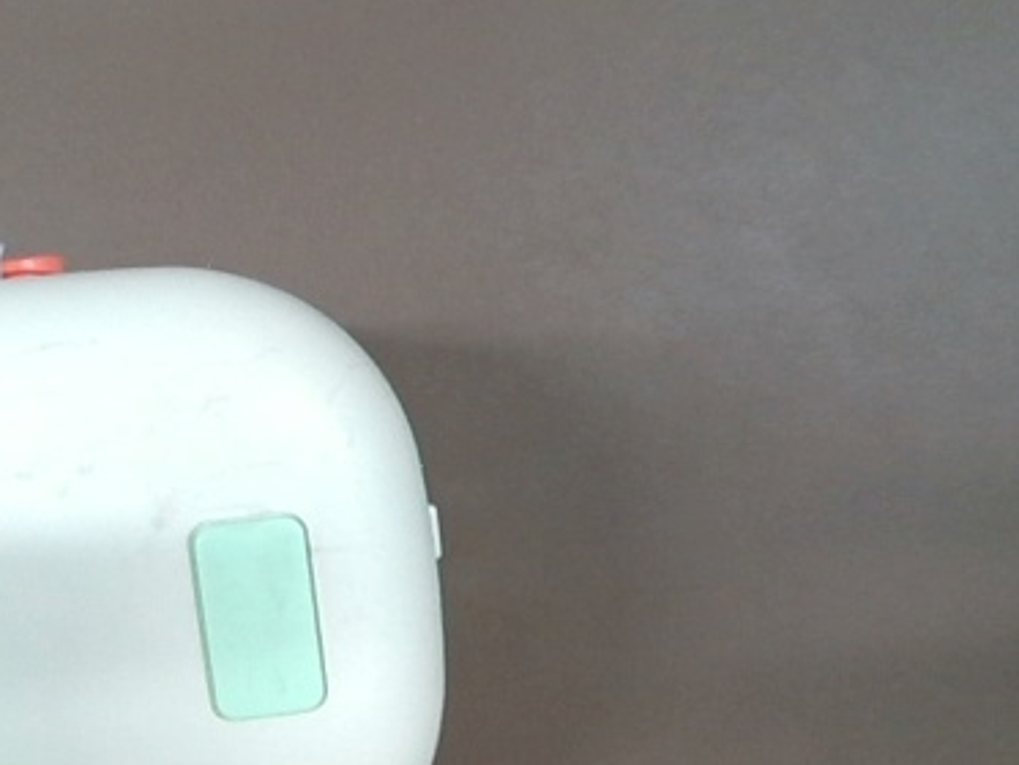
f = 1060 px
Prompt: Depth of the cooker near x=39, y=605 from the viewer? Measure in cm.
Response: 23 centimetres

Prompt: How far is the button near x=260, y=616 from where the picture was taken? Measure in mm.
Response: 233 millimetres

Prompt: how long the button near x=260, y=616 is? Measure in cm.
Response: 5 centimetres

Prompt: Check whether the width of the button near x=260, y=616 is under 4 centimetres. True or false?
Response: True

